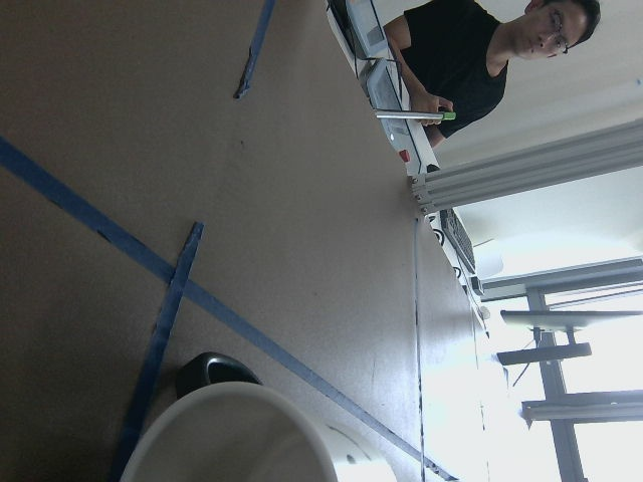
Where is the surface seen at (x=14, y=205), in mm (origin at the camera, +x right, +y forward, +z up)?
(-113, 171, 14)

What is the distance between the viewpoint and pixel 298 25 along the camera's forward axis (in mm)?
445

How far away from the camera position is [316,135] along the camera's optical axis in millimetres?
434

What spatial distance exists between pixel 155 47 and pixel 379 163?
1.226 ft

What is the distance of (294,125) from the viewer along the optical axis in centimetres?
39.5

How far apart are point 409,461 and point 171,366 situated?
34.7 cm

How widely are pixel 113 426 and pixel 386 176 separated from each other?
48.0 centimetres

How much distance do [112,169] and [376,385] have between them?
320mm

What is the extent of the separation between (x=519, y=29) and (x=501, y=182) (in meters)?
1.081

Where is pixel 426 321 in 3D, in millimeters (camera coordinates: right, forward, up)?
(145, 645, -109)

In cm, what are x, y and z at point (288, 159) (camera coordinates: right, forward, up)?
(-2.6, 37.3, 6.7)

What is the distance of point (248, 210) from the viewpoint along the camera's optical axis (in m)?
0.308

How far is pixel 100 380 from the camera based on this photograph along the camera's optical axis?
0.617 ft

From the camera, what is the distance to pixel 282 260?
33.5 centimetres

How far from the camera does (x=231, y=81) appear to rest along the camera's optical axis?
32.0 cm

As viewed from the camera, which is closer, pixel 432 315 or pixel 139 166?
pixel 139 166

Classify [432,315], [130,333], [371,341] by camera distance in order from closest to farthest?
[130,333] → [371,341] → [432,315]

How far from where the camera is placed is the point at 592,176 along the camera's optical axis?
25.14 inches

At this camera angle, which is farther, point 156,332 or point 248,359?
point 248,359

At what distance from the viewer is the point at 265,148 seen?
0.344m

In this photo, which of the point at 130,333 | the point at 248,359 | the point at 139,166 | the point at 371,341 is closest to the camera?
the point at 130,333

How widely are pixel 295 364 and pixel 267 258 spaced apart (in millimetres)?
76

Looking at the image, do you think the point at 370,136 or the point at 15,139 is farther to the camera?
the point at 370,136
